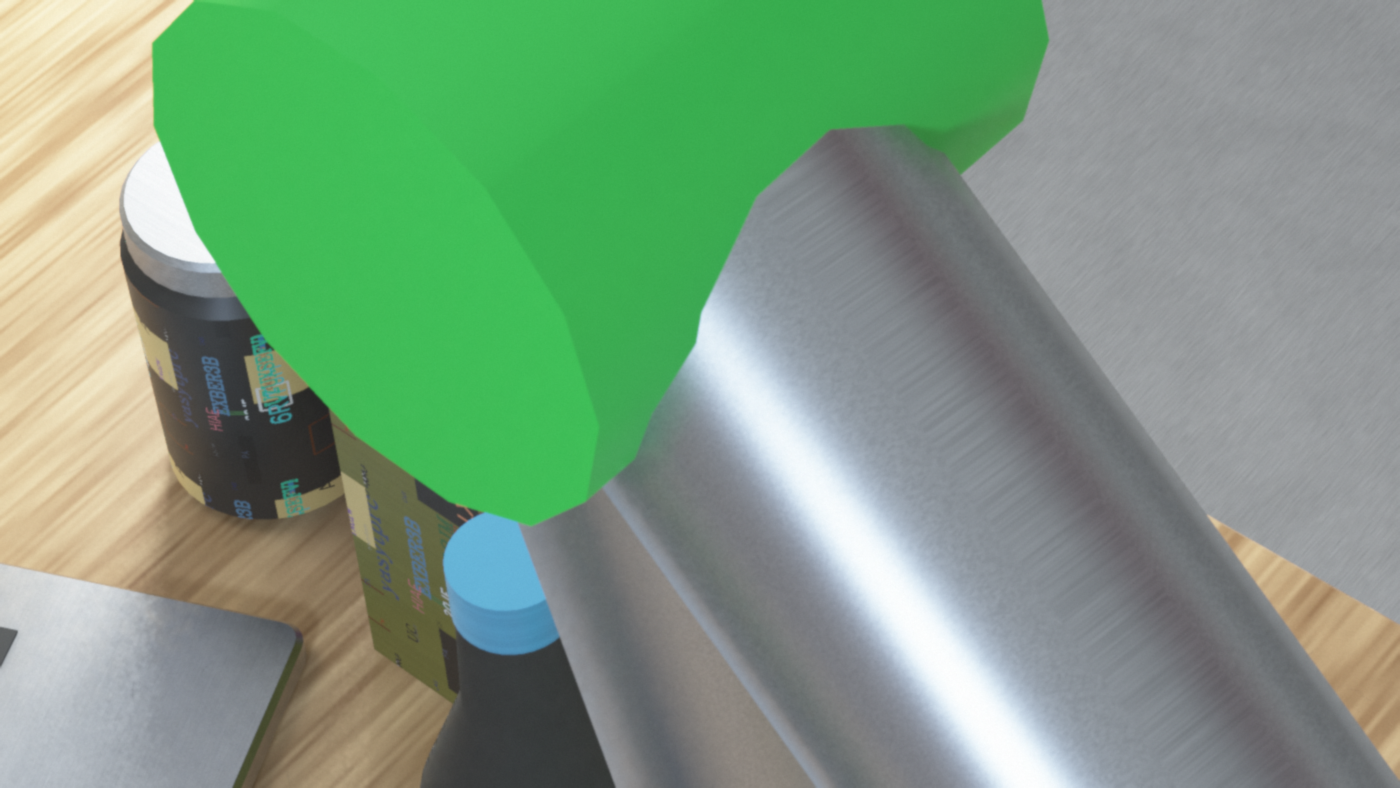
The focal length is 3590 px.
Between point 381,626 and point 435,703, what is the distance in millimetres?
29

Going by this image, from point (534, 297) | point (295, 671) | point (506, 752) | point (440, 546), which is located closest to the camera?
point (534, 297)

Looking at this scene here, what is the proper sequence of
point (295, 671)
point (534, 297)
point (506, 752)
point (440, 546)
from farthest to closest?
point (295, 671) > point (440, 546) > point (506, 752) > point (534, 297)

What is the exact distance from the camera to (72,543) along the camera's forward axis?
3.721 ft

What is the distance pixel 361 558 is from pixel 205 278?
0.095 meters

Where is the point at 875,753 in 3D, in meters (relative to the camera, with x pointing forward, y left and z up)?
(0.546, -0.027, -0.055)

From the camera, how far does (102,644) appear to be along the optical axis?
1093 millimetres

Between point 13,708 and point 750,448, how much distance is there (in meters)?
0.585

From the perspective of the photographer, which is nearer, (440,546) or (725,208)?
(725,208)

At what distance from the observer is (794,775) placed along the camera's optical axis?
62.4 centimetres

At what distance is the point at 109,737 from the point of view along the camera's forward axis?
3.512 ft

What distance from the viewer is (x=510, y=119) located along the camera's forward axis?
20.30 inches

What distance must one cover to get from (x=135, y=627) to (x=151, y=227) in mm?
128

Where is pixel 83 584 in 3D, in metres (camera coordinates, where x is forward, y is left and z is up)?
(1.108, 0.190, -0.059)

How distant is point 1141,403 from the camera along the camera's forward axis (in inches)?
85.25

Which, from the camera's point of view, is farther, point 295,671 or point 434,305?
point 295,671

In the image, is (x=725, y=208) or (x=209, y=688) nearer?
(x=725, y=208)

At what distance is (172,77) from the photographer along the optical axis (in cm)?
56.1

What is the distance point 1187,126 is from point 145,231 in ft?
4.436

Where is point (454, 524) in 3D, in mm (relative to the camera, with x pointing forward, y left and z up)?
(1006, 69, -37)

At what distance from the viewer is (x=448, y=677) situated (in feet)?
3.532

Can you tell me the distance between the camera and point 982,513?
536mm

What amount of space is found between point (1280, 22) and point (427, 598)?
1433mm
